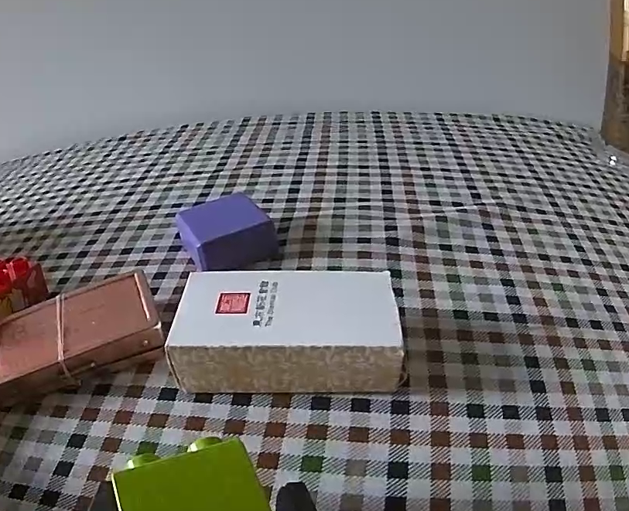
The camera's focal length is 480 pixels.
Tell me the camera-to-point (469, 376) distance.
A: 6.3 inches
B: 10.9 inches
A

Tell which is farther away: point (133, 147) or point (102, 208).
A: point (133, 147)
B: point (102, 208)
A

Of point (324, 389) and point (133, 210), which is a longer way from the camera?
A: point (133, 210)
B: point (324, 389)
A

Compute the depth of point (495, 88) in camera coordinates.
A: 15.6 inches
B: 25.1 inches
A

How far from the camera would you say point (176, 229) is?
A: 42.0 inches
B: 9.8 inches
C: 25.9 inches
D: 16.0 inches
B

